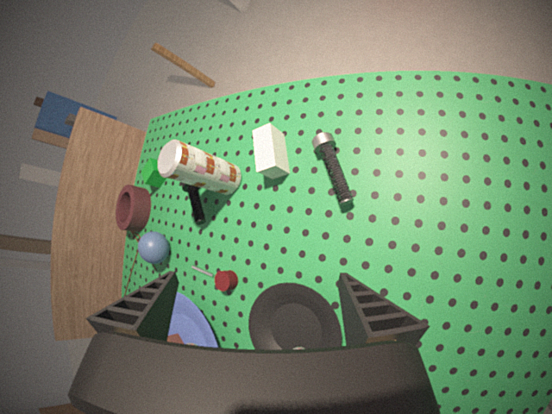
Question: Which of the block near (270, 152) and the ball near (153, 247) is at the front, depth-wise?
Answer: The block.

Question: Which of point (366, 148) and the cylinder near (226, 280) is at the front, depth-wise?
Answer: Point (366, 148).

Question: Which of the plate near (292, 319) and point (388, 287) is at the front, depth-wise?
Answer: Point (388, 287).

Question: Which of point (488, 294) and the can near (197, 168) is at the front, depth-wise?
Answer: Point (488, 294).

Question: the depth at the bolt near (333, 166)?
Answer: 30.2 centimeters.

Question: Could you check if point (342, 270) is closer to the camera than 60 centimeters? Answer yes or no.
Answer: Yes.

